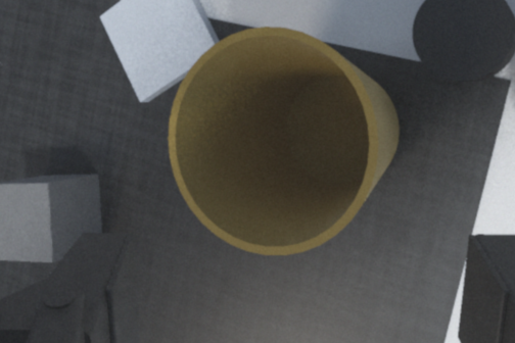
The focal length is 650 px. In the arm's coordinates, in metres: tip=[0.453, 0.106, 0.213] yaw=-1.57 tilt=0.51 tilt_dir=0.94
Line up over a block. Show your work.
Block: at (43, 215)
Where the gripper would land: (442, 180)
Offset right in the image ≈ -0.186 m
Offset up in the image ≈ -0.024 m
Image right, in the arm's axes = (cos(yaw), sin(yaw)) = (cos(-1.57), sin(-1.57)) = (0.001, -1.000)
Image up, in the arm's axes = (-sin(yaw), cos(yaw)) = (1.000, 0.001)
Move = offset right × image right + offset up × image up = -0.186 × (0.001, -1.000) + (-0.024) × (1.000, 0.001) = (-0.024, 0.186) m
New position = tip + move = (0.453, 0.106) + (-0.024, 0.186) = (0.429, 0.292) m
Length of the move = √((-0.024)² + 0.186²) = 0.188 m
Lined up before moving (within 0.02 m)? 0.188 ≥ 0.02, so no
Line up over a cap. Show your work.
Cap: at (465, 32)
Where the gripper would land: (442, 180)
Offset right in the image ≈ 0.012 m
Offset up in the image ≈ 0.062 m
Image right, in the arm's axes = (cos(yaw), sin(yaw)) = (cos(-1.57), sin(-1.57)) = (0.001, -1.000)
Image up, in the arm's axes = (-sin(yaw), cos(yaw)) = (1.000, 0.001)
Move = offset right × image right + offset up × image up = 0.012 × (0.001, -1.000) + 0.062 × (1.000, 0.001) = (0.062, -0.012) m
New position = tip + move = (0.453, 0.106) + (0.062, -0.012) = (0.515, 0.094) m
Length of the move = √(0.062² + (-0.012)²) = 0.063 m
Lined up before moving (within 0.02 m)? 0.063 ≥ 0.02, so no
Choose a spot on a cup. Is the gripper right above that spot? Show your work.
Cup: at (278, 140)
Where the gripper would land: (442, 180)
Offset right in the image ≈ -0.071 m
Offset up in the image ≈ 0.016 m
Image right, in the arm's axes = (cos(yaw), sin(yaw)) = (cos(-1.57), sin(-1.57)) = (0.001, -1.000)
Image up, in the arm's axes = (-sin(yaw), cos(yaw)) = (1.000, 0.001)
Move = offset right × image right + offset up × image up = -0.071 × (0.001, -1.000) + 0.016 × (1.000, 0.001) = (0.016, 0.071) m
New position = tip + move = (0.453, 0.106) + (0.016, 0.071) = (0.469, 0.177) m
Length of the move = √(0.016² + 0.071²) = 0.073 m
Lined up (within 0.02 m)? 0.073 ≥ 0.02, so no
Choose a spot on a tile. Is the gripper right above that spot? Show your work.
Tile: at (159, 32)
Where the gripper would land: (442, 180)
Offset right in the image ≈ -0.139 m
Offset up in the image ≈ 0.068 m
Image right, in the arm's axes = (cos(yaw), sin(yaw)) = (cos(-1.57), sin(-1.57)) = (0.001, -1.000)
Image up, in the arm's axes = (-sin(yaw), cos(yaw)) = (1.000, 0.001)
Move = offset right × image right + offset up × image up = -0.139 × (0.001, -1.000) + 0.068 × (1.000, 0.001) = (0.068, 0.139) m
New position = tip + move = (0.453, 0.106) + (0.068, 0.139) = (0.521, 0.245) m
Length of the move = √(0.068² + 0.139²) = 0.155 m
Lined up (within 0.02 m)? 0.155 ≥ 0.02, so no
